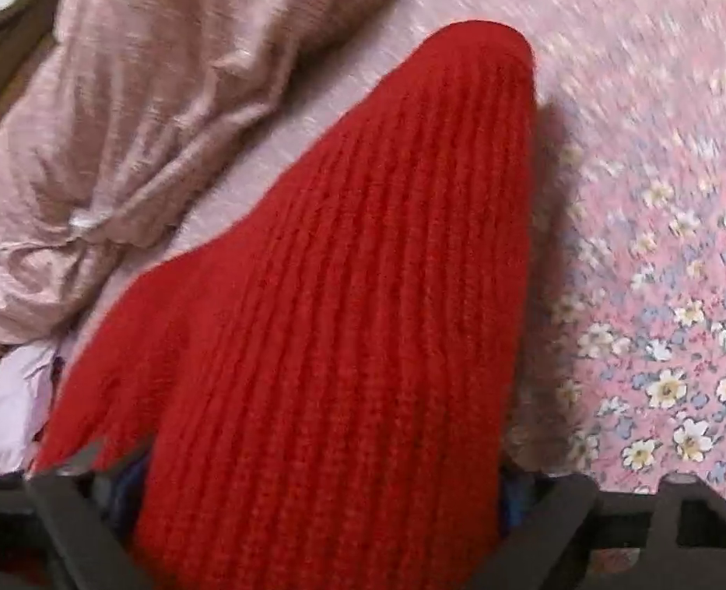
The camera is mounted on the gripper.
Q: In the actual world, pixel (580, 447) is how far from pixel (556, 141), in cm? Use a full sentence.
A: Pixel (580, 447) and pixel (556, 141) are 13.1 centimeters apart.
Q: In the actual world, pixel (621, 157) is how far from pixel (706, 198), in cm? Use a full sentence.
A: Pixel (621, 157) and pixel (706, 198) are 4.3 centimeters apart.
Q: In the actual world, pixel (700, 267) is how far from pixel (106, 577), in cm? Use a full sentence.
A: Pixel (700, 267) and pixel (106, 577) are 17.0 centimeters apart.
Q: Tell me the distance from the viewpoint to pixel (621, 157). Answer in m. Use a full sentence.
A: From the lens, pixel (621, 157) is about 0.198 meters away.
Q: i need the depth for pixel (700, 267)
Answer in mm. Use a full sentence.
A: The distance from the camera to pixel (700, 267) is 155 millimeters.
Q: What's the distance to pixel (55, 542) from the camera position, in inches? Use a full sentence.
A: The distance between the lens and pixel (55, 542) is 2.5 inches.
